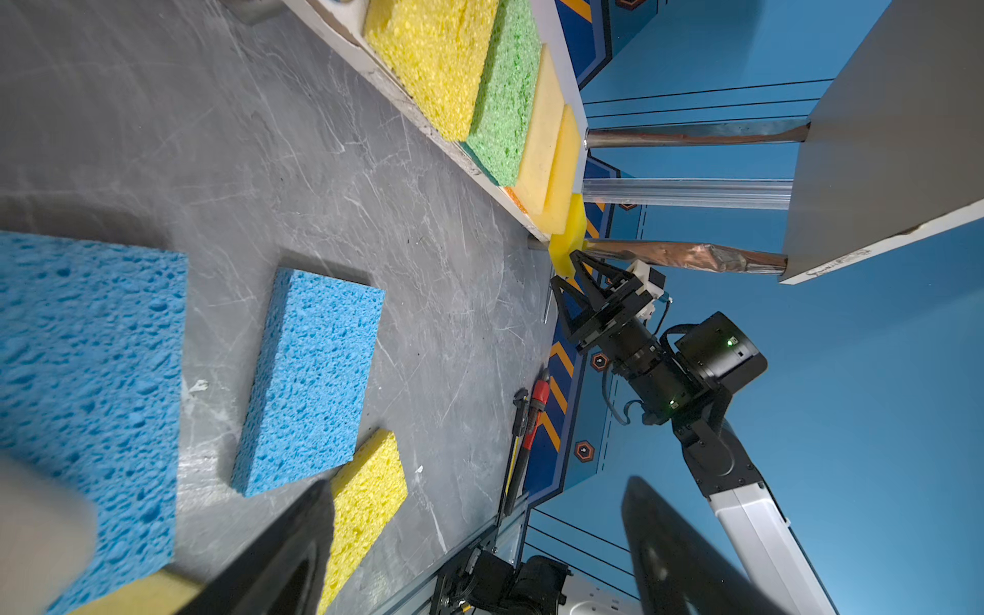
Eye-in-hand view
[request] If this image were split down the middle into two tiles, which tile would lack the blue sponge located at column 323, row 316, right or left?
1: left 2: right
[reply] 2
[request] If the camera had to face the blue sponge located at column 323, row 316 squarely, which way would it rotate, left or right?
1: left 2: right
[reply] 1
